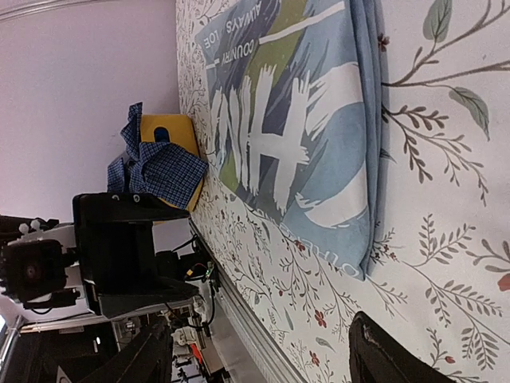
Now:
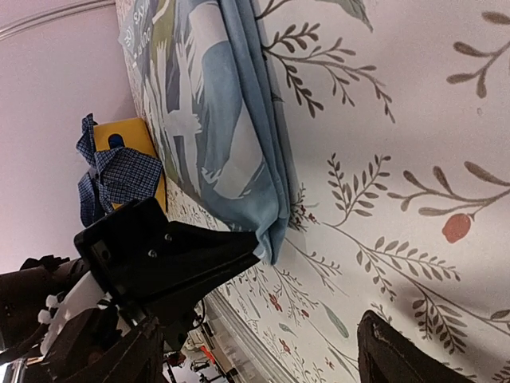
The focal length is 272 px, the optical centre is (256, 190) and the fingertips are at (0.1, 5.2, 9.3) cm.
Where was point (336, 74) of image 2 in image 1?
[451, 159]
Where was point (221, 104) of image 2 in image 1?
[346, 152]
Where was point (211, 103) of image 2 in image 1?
[332, 147]
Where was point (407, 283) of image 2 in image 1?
[462, 315]
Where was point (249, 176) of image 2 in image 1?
[352, 214]
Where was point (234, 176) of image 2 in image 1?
[335, 210]
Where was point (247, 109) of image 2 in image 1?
[365, 162]
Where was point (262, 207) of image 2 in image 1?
[354, 241]
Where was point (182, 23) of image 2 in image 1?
[309, 63]
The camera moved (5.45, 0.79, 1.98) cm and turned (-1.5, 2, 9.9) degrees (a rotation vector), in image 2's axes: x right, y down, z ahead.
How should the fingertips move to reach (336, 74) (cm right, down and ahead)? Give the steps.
Same point in image 1: (451, 159)
Lens distortion: too large to triangulate
Depth ≈ 8.4 cm
Right of the camera ≈ 2.7 cm
Down from the camera ≈ -3.9 cm
Offset = (right, down, depth) - fingertips = (2.7, -3.9, 8.4) - (0.1, 5.2, 9.3) = (2.6, -9.1, -0.9) cm
If I closed now, would that point be between the fingertips? no
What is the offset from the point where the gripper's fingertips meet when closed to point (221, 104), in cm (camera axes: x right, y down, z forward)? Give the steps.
Same point in image 1: (346, 152)
Lens distortion: small
Without the rotation = (346, 152) rotated by (1.5, -2, -9.9) degrees = (328, 131)
Disparity in x = 328 - 221 = 107 px
Pixels from centre = 328 - 256 = 72 px
Depth = (focal length × move right - pixels from centre × move ahead) / disparity = (272 × 5.45 - 72 × 1.98) / 107 = (1482.4 - 142.56) / 107 = 1339.84 / 107 = 12.5 cm
Right of the camera = (x - centre x) × depth / focal length = (221 - 256) × 12.5 / 272 = -1.6 cm
Down from the camera = (y - centre y) × depth / focal length = (104 - 190) × 12.5 / 272 = -4.0 cm
Offset = (right, down, depth) - fingertips = (-1.6, -4.0, 12.5) - (0.1, 5.2, 9.3) = (-1.7, -9.2, 3.2) cm
If I closed now, would that point be between the fingertips? no
